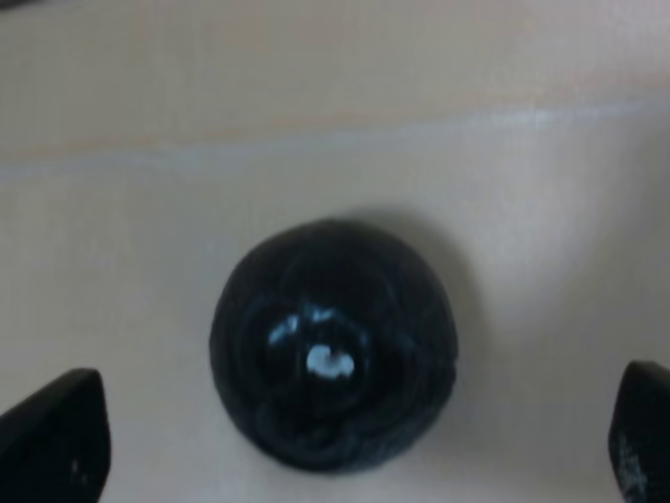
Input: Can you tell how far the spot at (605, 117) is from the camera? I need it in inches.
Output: 7.3
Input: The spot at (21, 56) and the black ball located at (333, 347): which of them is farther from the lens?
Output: spot at (21, 56)
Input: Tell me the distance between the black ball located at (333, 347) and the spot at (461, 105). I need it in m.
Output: 0.090
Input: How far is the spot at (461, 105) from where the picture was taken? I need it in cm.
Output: 18.8
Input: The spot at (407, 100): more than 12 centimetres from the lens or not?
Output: yep
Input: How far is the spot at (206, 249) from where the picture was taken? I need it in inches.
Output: 7.7
